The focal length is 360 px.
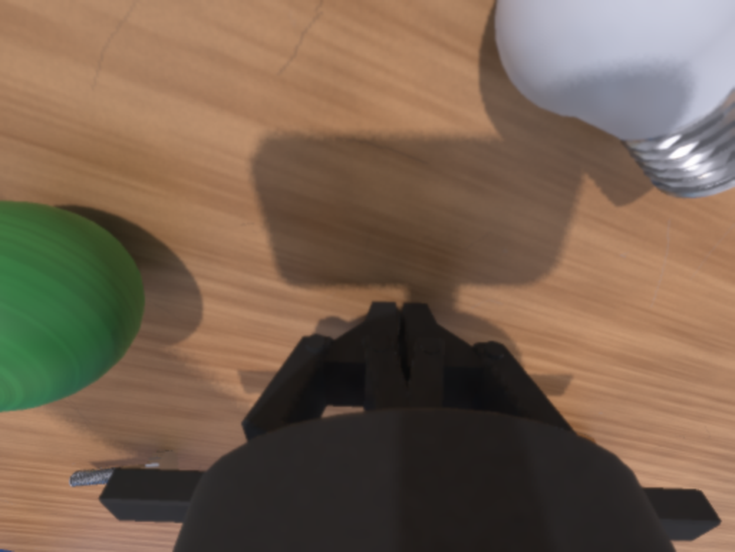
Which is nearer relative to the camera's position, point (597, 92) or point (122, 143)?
point (597, 92)

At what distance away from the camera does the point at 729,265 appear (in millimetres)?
98

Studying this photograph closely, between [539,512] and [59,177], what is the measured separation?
101 millimetres

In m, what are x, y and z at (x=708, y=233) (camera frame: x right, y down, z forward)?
(0.086, -0.011, 0.091)

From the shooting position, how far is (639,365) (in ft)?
0.41

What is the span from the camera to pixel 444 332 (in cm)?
9.2

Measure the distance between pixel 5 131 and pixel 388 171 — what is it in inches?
2.97

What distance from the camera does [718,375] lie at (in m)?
0.13

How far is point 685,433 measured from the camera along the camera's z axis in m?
0.15

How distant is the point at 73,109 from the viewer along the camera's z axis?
68mm

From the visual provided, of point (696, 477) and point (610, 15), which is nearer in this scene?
point (610, 15)

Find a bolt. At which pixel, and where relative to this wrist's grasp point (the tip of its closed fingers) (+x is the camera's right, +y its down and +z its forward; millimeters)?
(102, 475), offset (-112, 63, 34)

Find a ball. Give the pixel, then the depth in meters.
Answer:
(61,304), 0.060 meters

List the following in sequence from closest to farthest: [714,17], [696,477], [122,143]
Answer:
[714,17] → [122,143] → [696,477]

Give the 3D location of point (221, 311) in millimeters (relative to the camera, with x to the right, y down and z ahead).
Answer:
(-41, 10, 101)

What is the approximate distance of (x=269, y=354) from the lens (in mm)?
113

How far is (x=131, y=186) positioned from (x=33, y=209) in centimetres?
1.7

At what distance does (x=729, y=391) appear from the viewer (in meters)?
0.14

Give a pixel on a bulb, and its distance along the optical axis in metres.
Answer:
(635,79), 0.044 metres

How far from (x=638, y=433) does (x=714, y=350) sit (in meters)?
0.05
